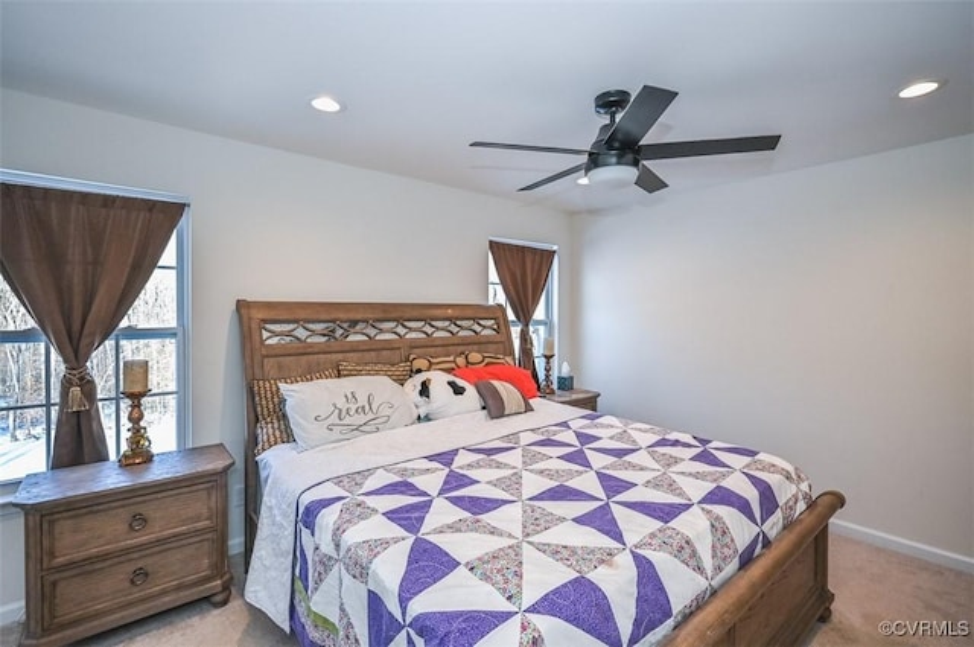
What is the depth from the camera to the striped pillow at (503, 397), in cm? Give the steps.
Edge pixels: (474, 384), (532, 409)
Physical size across the view ≈ 41.4 cm
Size in the image = √((532 - 474)² + (409 - 384)²) = 63 px
Focal length ≈ 460 px
Depth = focal length × physical size / size in the image = 460 × 41.4 / 63 = 302.3 cm
